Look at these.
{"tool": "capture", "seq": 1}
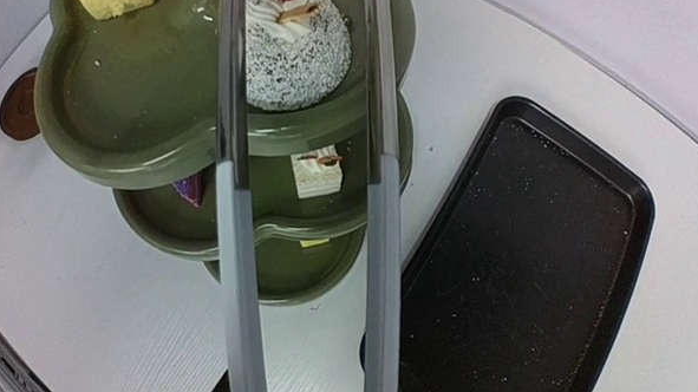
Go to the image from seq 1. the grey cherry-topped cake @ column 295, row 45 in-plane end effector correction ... left by 0.007 meters and up by 0.068 meters
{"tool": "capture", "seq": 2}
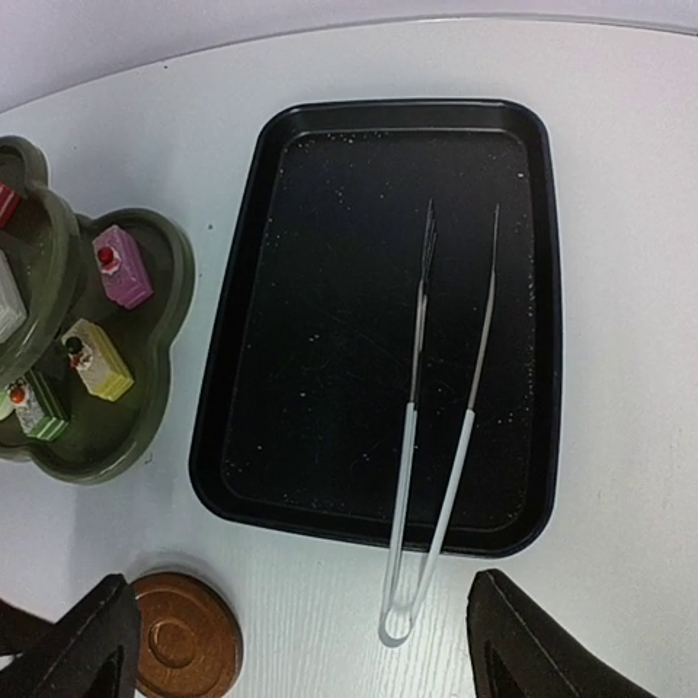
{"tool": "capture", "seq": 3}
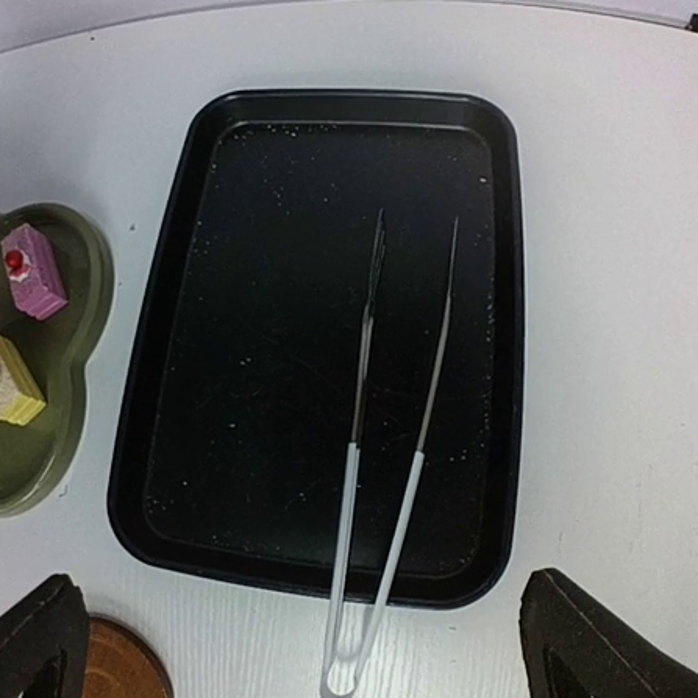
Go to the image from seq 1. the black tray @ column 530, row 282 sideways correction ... right by 0.217 meters
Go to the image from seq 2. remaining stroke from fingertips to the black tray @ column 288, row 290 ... 0.300 meters
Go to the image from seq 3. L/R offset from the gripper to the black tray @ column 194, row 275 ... left by 0.075 meters
